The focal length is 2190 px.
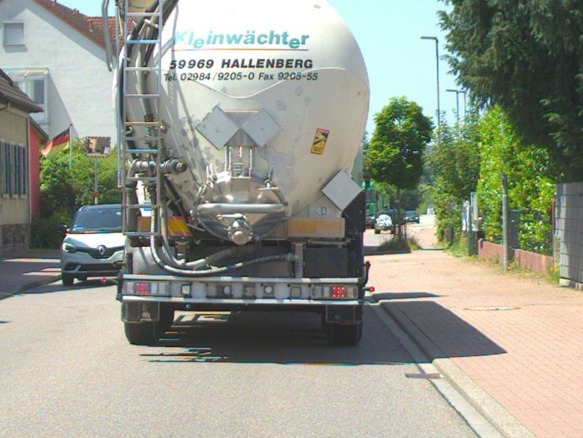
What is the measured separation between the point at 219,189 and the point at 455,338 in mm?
4809

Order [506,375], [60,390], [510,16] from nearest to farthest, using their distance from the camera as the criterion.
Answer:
[60,390], [506,375], [510,16]

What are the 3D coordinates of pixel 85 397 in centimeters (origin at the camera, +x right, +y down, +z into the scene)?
(-158, 136, 1689)

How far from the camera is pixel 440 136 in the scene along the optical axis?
2893 inches

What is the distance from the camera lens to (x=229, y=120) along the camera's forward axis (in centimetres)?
2036

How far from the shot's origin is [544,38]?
3439 cm

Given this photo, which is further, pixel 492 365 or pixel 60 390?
pixel 492 365

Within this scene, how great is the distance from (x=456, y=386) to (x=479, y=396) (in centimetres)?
82

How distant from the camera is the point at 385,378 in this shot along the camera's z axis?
19.3 metres

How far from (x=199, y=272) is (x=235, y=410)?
4.41m

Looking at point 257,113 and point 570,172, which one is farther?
point 570,172

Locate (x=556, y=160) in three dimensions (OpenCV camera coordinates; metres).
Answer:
(4.62, -1.02, 38.10)

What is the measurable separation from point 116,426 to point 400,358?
6918 millimetres

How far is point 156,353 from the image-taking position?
70.9ft

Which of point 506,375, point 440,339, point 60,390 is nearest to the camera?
point 60,390

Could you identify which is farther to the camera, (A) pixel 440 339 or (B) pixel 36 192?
(B) pixel 36 192

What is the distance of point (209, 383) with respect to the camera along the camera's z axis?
60.4ft

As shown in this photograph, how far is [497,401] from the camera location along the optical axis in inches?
653

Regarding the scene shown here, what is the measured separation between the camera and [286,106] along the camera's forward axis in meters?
20.4

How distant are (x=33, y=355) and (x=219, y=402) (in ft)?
18.6

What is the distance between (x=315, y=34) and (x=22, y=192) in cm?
4532

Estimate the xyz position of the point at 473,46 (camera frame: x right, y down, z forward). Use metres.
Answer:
(2.96, -2.78, 35.56)

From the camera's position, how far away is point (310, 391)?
1772cm
